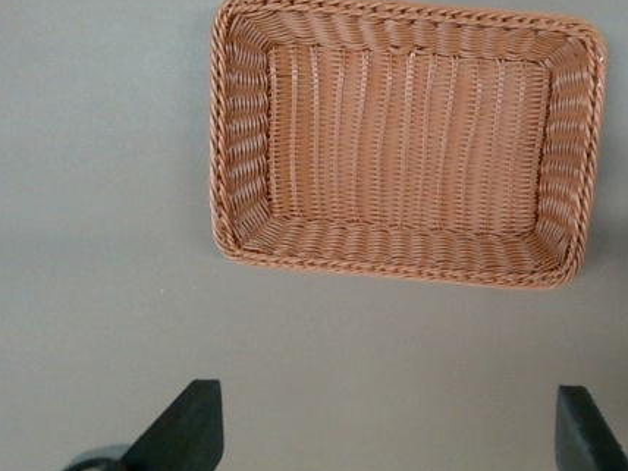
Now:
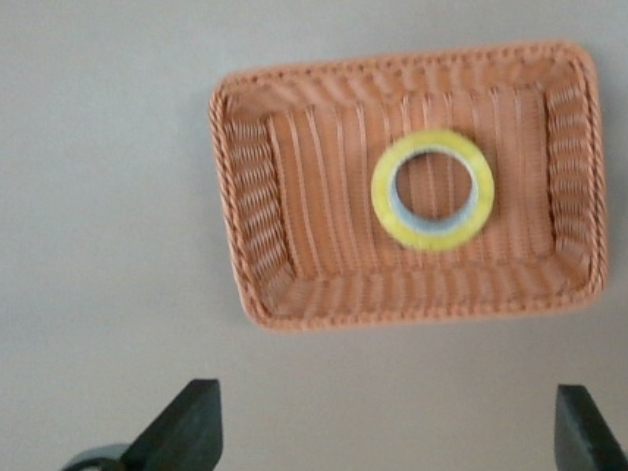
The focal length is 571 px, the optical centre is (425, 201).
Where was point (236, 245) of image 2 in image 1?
[217, 170]
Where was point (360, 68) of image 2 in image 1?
[373, 11]
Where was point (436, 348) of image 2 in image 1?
[400, 309]
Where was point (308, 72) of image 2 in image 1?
[320, 6]
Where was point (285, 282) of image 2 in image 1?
[259, 218]
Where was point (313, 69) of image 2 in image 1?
[325, 4]
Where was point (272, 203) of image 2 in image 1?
[260, 136]
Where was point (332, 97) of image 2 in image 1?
[339, 37]
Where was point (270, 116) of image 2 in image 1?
[273, 46]
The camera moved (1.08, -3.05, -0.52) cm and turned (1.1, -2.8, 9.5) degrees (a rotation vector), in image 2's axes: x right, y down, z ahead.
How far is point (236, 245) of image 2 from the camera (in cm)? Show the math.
In image 1: (217, 170)
Lens distortion: small
With the camera's turn undone = (217, 170) rotated by (-1.1, 2.8, -9.5) degrees = (247, 213)
Parallax in y = 213 - 245 = -32 px
Pixels from centre = 213 - 201 = 12 px
Depth = (focal length * move down - pixels from centre * move ahead) / parallax = (571 * (-3.05) - 12 * (-0.52)) / (-32) = (-1741.55 - (-6.24)) / (-32) = -1735.31 / (-32) = 54.2 cm
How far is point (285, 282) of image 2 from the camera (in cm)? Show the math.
In image 1: (259, 218)
Lens distortion: small
With the camera's turn undone = (259, 218) rotated by (-1.1, 2.8, -9.5) degrees = (294, 253)
Parallax in y = 253 - 282 = -29 px
Pixels from centre = 253 - 201 = 52 px
Depth = (focal length * move down - pixels from centre * move ahead) / parallax = (571 * (-3.05) - 52 * (-0.52)) / (-29) = (-1741.55 - (-27.04)) / (-29) = -1714.51 / (-29) = 59.1 cm
